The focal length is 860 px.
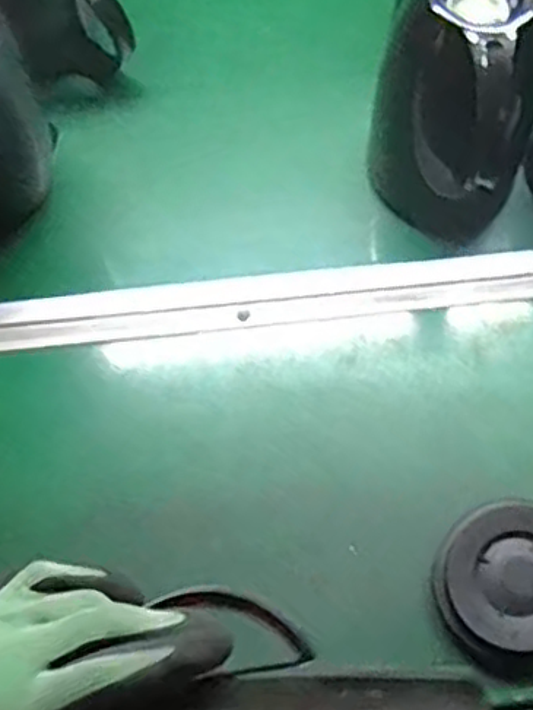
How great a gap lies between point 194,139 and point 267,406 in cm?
27.5

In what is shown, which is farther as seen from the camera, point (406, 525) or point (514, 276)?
point (514, 276)

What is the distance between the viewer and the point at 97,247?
81.3cm

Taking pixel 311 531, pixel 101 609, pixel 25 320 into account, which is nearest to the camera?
pixel 101 609

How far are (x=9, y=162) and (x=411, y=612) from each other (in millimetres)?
484

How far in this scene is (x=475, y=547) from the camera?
24.65 inches

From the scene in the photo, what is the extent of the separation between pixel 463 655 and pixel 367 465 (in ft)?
0.540

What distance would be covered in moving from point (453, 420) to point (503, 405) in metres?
0.043

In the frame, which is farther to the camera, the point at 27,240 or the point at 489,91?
the point at 27,240

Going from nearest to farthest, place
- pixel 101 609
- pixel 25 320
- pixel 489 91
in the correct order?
1. pixel 101 609
2. pixel 489 91
3. pixel 25 320

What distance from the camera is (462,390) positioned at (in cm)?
69.4

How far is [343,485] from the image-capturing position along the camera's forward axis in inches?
26.13

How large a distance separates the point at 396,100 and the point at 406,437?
0.845 feet

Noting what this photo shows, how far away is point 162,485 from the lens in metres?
0.669

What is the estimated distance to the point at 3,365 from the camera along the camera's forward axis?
74.0 centimetres

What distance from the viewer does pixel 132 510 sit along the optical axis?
66.5 centimetres

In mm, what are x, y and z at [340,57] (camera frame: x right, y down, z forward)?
(79, -294, 925)

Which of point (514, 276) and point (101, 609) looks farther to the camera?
point (514, 276)

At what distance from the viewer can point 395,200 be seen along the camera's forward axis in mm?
769

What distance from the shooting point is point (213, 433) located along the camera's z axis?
684mm

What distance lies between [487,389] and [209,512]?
24.6cm

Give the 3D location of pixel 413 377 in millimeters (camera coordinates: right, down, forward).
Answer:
(122, 20, 702)

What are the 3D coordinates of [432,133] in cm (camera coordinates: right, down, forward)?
(12.8, -16.5, 67.7)
